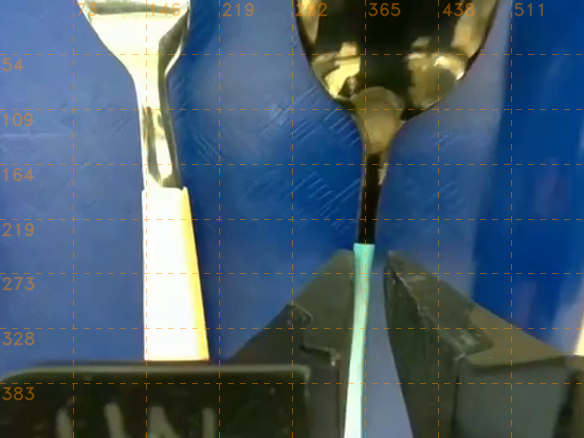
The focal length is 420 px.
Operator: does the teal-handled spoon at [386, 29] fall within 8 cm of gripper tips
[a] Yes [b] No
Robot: a
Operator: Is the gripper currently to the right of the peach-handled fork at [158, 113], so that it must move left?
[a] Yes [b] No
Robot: a
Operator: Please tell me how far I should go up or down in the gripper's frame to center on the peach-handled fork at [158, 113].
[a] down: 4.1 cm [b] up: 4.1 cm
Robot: b
